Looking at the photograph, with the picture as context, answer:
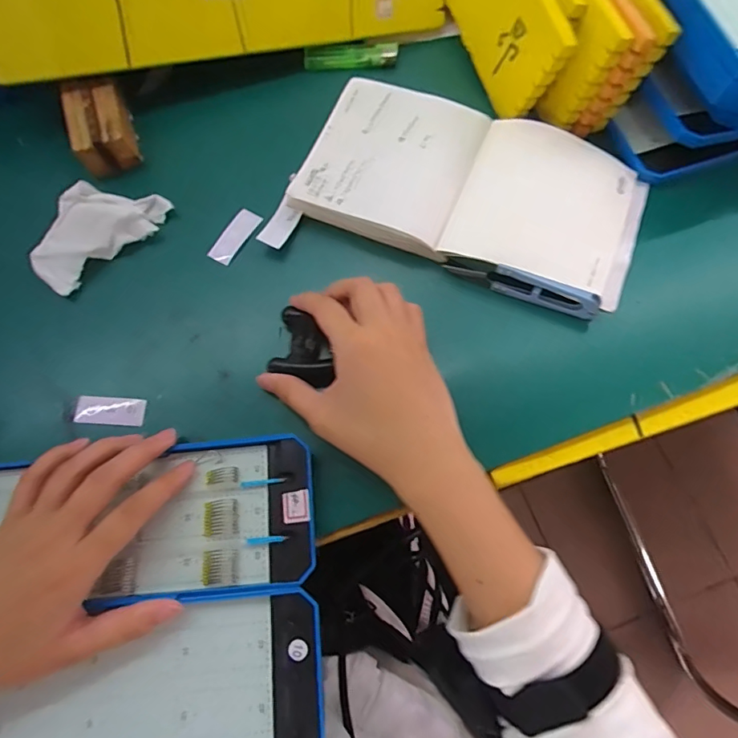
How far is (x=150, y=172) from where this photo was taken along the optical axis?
15.56 inches

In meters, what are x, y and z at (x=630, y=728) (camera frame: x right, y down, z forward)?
(0.126, 0.172, 0.238)

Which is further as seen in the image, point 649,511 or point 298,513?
point 649,511

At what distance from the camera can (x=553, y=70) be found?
1.120 feet

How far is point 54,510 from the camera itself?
0.281 meters

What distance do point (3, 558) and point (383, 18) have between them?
0.461 meters

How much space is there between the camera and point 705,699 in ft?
2.892

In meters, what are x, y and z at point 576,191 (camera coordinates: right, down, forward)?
(0.151, -0.129, 0.360)

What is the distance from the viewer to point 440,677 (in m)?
0.284

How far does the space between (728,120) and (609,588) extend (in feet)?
2.936

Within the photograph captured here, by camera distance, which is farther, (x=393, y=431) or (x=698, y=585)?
(x=698, y=585)

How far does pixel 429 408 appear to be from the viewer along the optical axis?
26.9cm

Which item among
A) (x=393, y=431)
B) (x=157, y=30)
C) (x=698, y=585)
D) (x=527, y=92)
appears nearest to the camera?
(x=393, y=431)

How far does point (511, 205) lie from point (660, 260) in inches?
5.72

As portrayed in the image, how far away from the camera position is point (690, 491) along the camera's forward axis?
995 mm

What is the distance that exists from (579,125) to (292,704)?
1.421ft

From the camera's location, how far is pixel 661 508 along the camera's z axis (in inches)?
39.59

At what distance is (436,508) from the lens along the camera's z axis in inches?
10.40

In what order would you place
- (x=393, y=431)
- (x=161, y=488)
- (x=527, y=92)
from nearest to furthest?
(x=393, y=431) → (x=161, y=488) → (x=527, y=92)

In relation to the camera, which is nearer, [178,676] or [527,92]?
[178,676]

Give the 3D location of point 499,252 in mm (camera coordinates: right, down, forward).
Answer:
(91, -82, 347)

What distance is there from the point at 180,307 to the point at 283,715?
277 millimetres

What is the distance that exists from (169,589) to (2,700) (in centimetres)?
10.2
